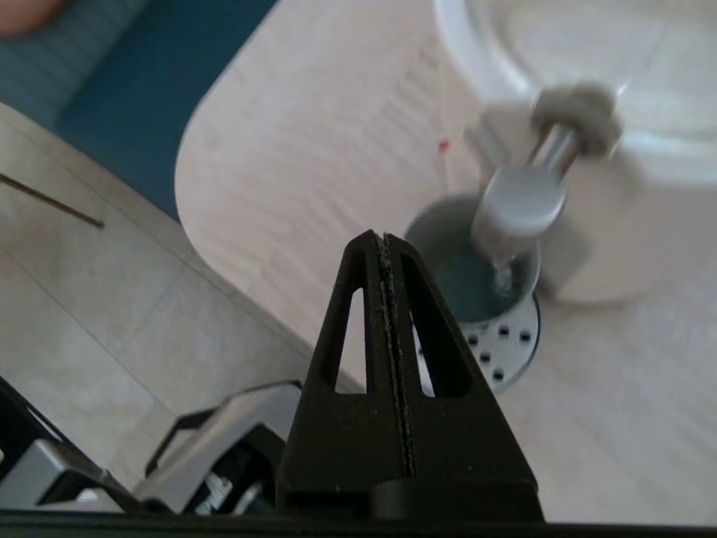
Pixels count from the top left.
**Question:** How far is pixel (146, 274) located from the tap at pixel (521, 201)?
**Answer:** 148.9 centimeters

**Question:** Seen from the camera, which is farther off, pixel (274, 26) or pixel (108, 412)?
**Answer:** Pixel (108, 412)

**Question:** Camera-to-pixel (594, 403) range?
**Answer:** 36.8 centimeters

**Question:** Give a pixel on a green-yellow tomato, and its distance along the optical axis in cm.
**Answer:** Can't see any green-yellow tomato

